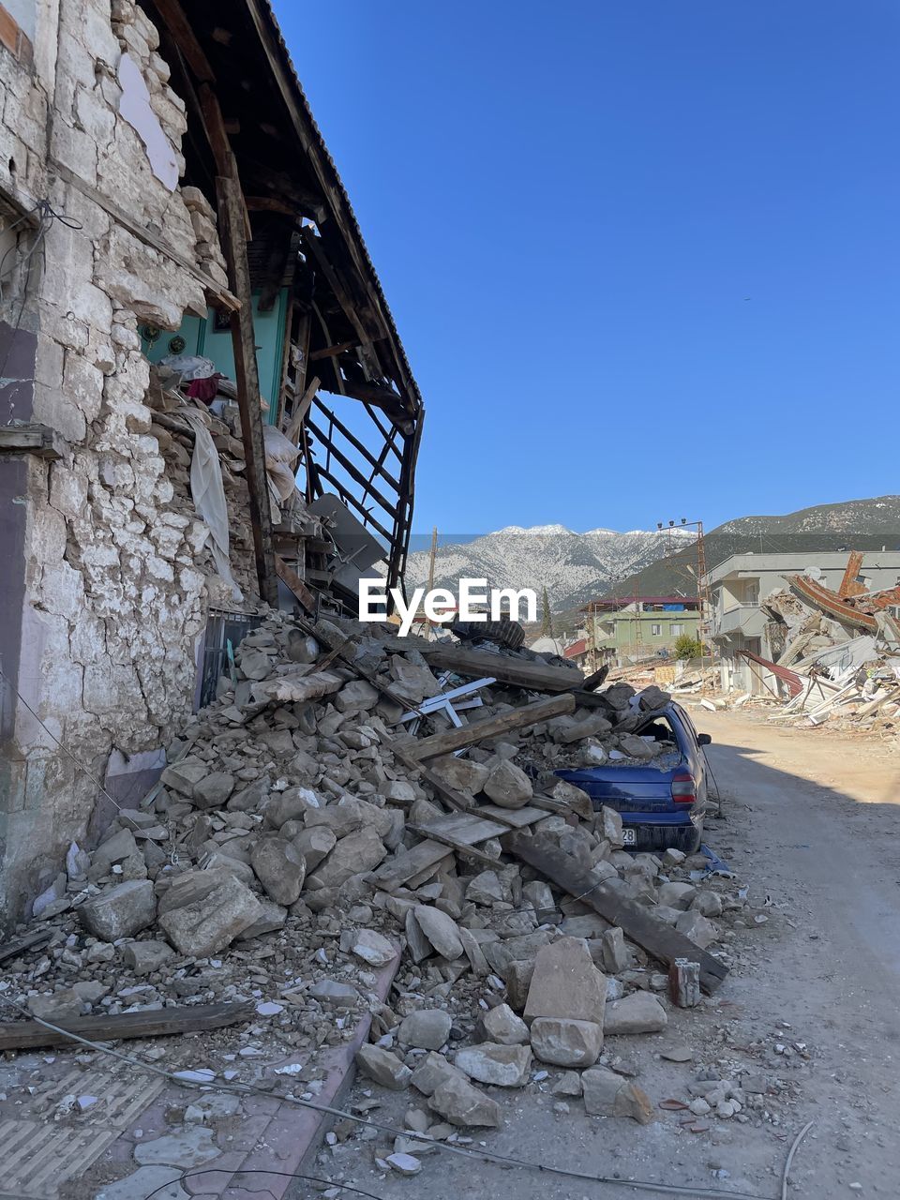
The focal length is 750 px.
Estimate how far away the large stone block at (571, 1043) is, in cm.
353.7
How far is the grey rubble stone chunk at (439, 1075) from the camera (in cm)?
326.6
